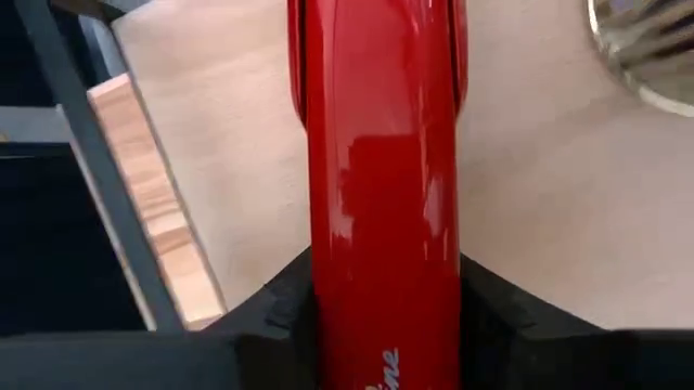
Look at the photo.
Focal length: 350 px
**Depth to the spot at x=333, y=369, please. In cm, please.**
7.2 cm

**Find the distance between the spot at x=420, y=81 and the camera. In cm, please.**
6.9 cm

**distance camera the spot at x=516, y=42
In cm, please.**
11.0 cm

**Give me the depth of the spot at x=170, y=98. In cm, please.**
13.7 cm

